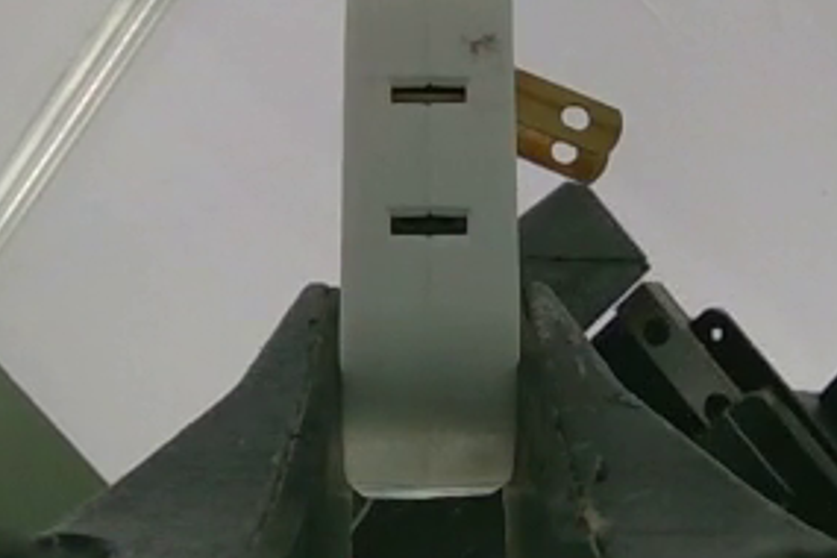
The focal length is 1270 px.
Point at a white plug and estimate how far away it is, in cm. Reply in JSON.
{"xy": [427, 309], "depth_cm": 11.7}
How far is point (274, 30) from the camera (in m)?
1.011
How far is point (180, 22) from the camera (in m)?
1.044
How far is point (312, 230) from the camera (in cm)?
100.8
